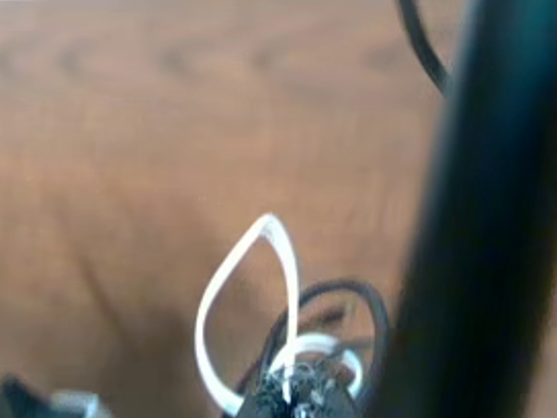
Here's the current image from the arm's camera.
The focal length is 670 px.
What's the camera-distance offset of the spot at (396, 191) beyond the spot at (547, 386)?

9.0 centimetres

Give the 3D distance separating the spot at (396, 191) and the spot at (64, 306).

28.3 centimetres

The spot at (287, 224) — depth?

53.1 centimetres

How far does the camera sit from the spot at (19, 349)?

53.3 centimetres

The spot at (273, 302) or the spot at (248, 89), farther from camera?

the spot at (248, 89)

Next, the distance between the spot at (248, 89) and the spot at (273, 302).

20.6 centimetres

Tell me how far into the scene the spot at (64, 306) sits, measured from the camera.

54.2 centimetres

